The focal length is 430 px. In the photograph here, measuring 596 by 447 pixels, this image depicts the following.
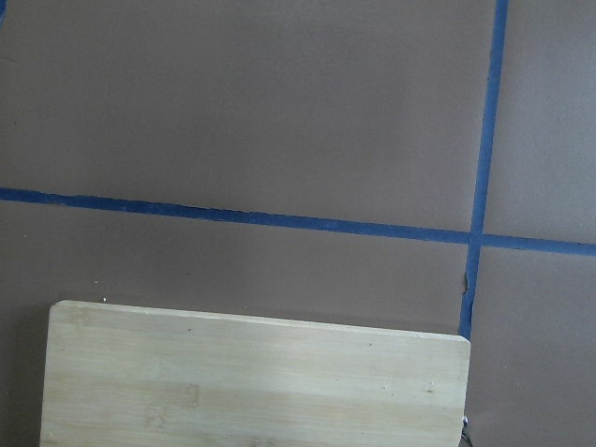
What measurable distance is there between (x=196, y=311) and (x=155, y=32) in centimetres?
22.9

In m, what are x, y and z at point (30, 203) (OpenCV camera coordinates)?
(-0.217, -0.016, 0.351)

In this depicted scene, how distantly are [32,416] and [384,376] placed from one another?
0.290 metres

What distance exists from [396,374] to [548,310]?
14.2cm

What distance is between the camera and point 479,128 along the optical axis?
14.15 inches

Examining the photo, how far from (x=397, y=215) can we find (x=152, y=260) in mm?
206

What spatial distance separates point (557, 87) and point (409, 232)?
17.4cm

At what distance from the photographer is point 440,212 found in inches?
14.19

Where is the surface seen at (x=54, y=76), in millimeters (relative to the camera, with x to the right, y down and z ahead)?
(-196, -119, 349)

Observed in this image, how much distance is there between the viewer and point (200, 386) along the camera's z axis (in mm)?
345

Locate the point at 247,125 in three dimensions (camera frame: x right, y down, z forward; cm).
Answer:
(-4.1, -8.1, 35.5)

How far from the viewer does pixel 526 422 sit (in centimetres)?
36.7

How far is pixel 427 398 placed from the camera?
13.79 inches

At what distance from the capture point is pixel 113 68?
35.0cm

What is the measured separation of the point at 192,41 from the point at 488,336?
346mm

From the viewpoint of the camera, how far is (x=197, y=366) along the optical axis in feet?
1.130

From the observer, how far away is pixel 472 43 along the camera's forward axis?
35.7cm

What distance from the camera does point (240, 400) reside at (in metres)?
0.346
